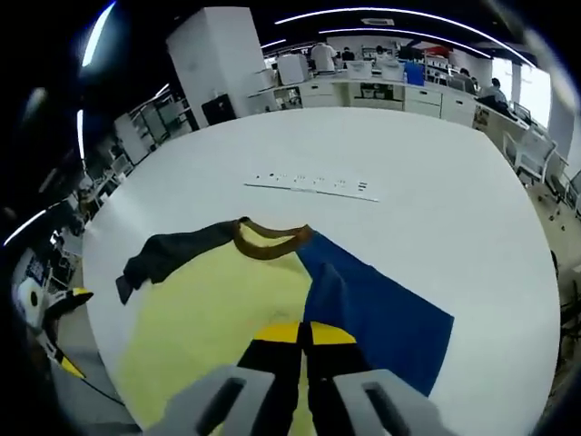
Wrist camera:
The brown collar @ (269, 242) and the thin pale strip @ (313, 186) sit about 5.8 inches from each other.
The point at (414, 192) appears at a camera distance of 11.8 inches.
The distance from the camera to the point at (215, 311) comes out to 8.9 inches.
